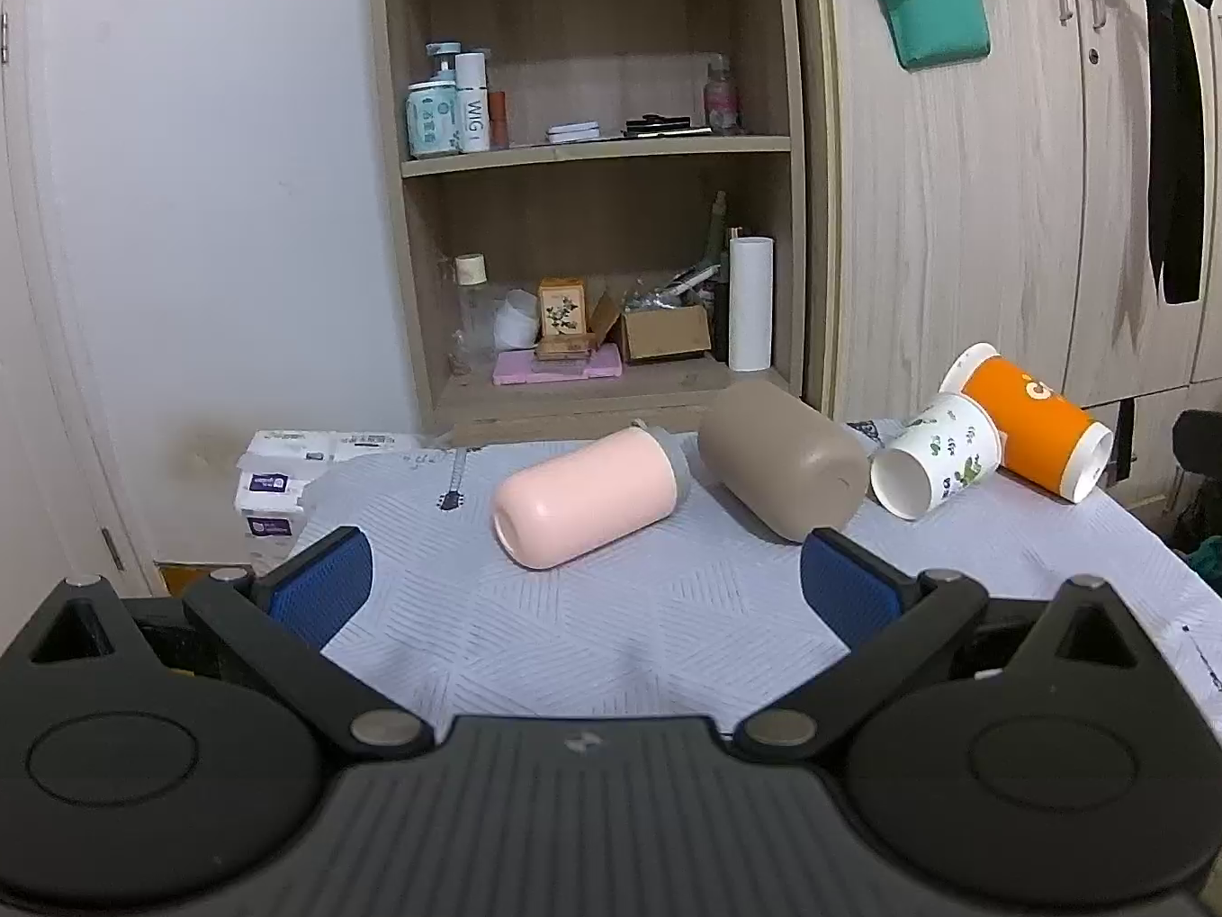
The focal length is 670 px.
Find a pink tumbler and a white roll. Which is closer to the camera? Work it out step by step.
Pink tumbler: pixel (568, 505), depth: about 38.8 cm
White roll: pixel (752, 253), depth: about 86.0 cm
Depths: 38.8 < 86.0
Closer to the camera: pink tumbler
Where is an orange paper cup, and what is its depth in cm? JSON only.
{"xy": [1057, 448], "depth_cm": 39.4}
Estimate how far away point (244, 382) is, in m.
1.209
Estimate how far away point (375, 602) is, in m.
0.375
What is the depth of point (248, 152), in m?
1.061
